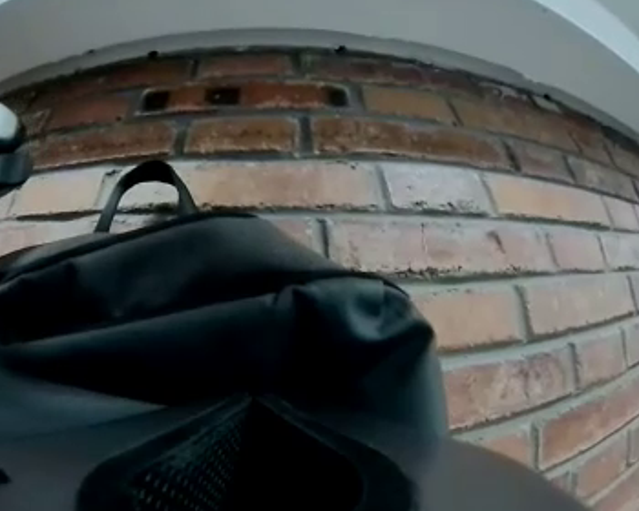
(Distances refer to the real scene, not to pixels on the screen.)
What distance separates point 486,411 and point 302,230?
203 mm

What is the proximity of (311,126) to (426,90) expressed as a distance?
167mm

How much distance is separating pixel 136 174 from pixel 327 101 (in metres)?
0.203

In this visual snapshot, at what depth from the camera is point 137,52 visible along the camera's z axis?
25.4 cm

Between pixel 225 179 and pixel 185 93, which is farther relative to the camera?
pixel 185 93

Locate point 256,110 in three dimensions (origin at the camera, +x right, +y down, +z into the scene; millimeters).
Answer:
(-58, -145, 251)

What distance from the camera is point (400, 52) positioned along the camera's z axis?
12.33 inches

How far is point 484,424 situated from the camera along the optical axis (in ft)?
0.610

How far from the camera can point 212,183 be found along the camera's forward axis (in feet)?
0.704

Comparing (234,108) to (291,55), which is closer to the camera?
(234,108)

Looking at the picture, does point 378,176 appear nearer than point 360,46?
Yes

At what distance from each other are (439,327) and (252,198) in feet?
0.581

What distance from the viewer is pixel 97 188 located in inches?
7.61

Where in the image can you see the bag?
(190, 296)

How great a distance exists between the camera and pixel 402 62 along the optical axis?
0.321 m

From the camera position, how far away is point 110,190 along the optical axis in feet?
0.641

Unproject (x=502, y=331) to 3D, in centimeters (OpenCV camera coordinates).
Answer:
(15.6, 6.1, 21.6)

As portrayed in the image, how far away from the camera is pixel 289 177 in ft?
0.751
